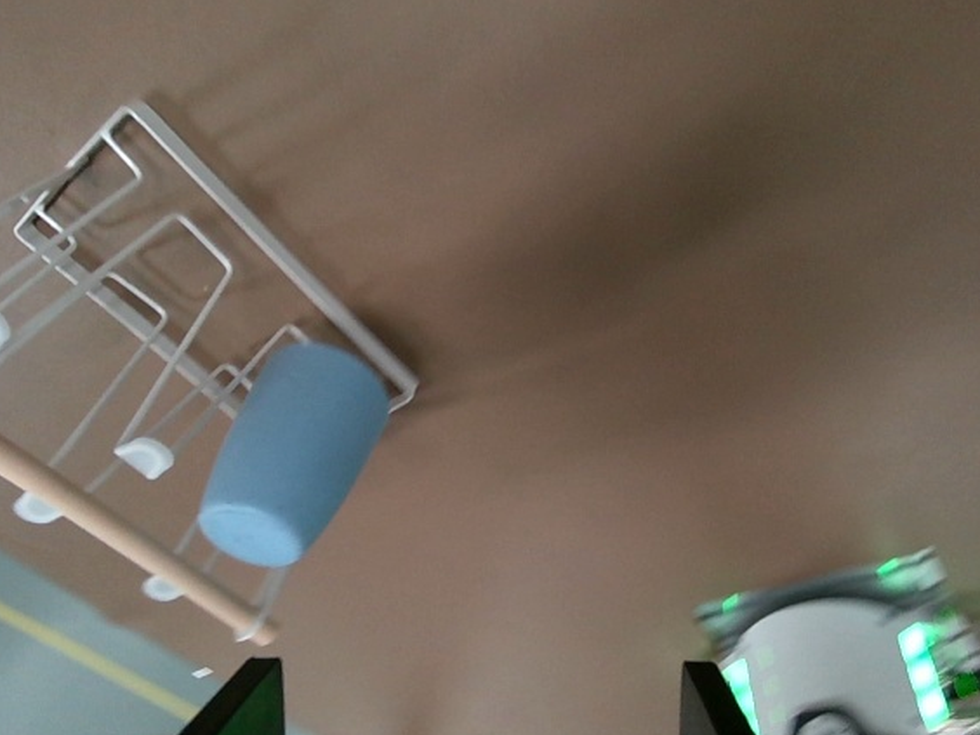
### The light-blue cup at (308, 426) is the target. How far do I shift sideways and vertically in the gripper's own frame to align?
3.9in left / 1.7in up

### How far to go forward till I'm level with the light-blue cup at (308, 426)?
6.9in

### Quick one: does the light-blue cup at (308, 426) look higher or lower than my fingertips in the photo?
higher

